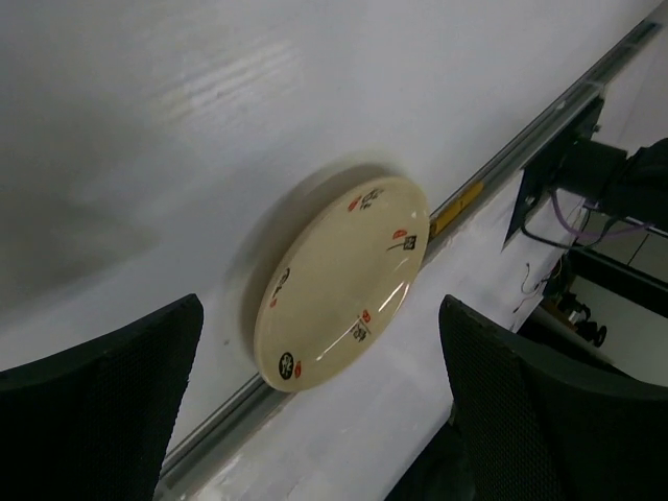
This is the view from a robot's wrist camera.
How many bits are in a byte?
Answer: Eight bits
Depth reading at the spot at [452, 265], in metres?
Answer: 0.403
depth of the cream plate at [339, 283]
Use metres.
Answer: 0.271
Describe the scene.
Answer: A cream oval-looking plate with dark and red markings rests on a pale surface, across a metal strip. Two dark gripper fingers reach in from the bottom corners. Dark equipment and cables are visible on the right.
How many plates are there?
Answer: There is one plate.
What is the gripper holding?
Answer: Nothing; it's open.
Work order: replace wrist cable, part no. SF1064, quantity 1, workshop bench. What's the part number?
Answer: SF1064
